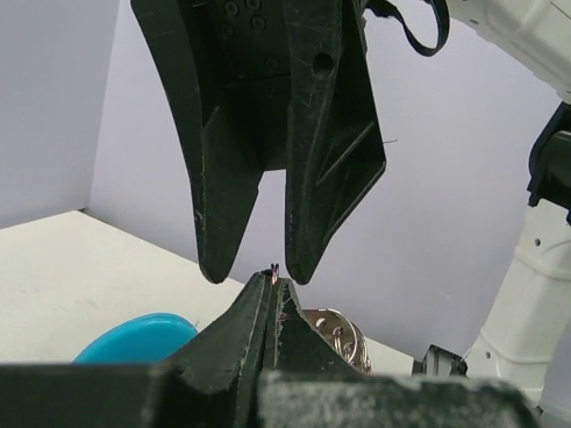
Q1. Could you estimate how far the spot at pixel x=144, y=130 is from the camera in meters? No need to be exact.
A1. 0.88

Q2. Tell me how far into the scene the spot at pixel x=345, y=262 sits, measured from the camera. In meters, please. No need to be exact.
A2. 0.80

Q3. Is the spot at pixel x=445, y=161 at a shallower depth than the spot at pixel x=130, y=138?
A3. Yep.

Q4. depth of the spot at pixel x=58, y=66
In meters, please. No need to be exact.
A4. 0.77

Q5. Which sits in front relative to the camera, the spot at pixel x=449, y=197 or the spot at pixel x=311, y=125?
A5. spot at pixel x=311, y=125

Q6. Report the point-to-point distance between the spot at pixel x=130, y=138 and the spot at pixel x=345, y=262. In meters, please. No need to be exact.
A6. 0.48

